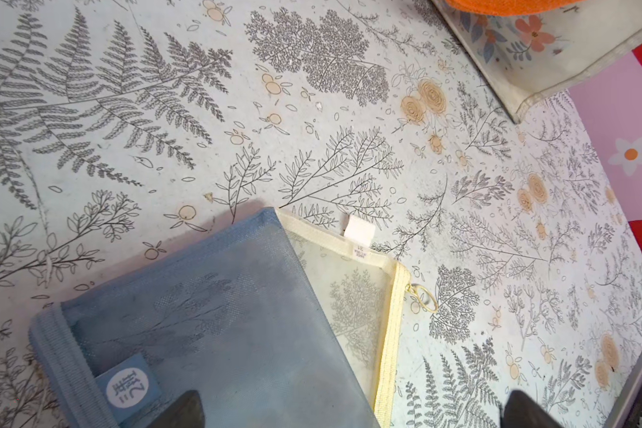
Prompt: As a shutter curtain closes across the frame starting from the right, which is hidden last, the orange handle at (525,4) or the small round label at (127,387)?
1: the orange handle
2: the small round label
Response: 2

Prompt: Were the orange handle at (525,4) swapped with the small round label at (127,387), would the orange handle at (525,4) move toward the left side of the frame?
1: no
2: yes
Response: 2

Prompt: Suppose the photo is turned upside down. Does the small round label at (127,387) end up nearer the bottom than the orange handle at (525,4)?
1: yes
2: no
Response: 2

